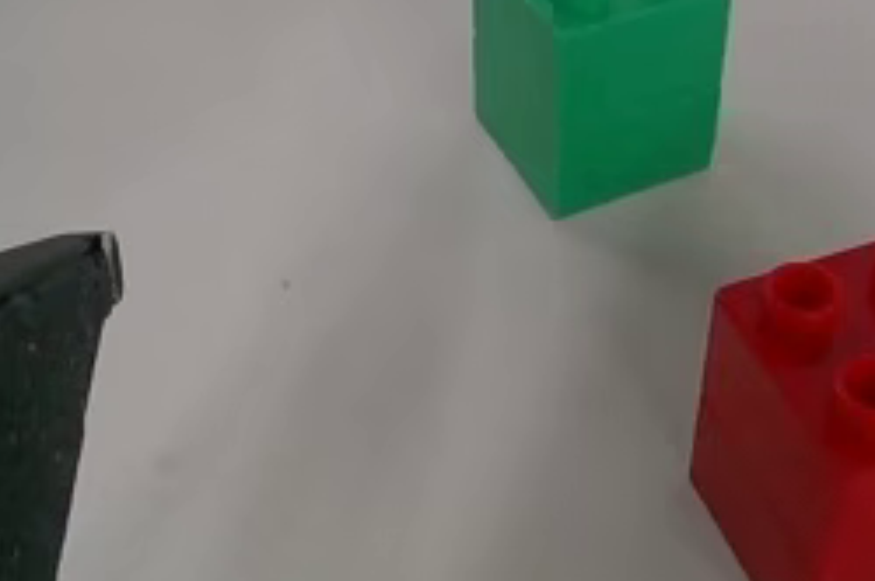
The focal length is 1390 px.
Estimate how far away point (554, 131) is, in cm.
21.6
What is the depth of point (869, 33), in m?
0.263
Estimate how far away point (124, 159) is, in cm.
23.5
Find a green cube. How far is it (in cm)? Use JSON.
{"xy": [603, 15], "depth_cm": 20.8}
